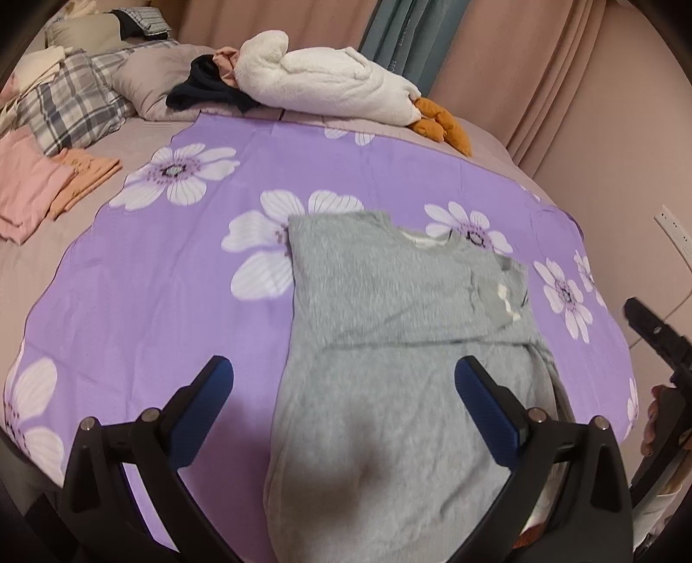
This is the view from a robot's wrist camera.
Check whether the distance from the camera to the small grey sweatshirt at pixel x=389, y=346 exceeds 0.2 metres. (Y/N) Y
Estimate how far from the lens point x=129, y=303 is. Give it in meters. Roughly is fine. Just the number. 0.21
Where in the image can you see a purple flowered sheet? x=151, y=295
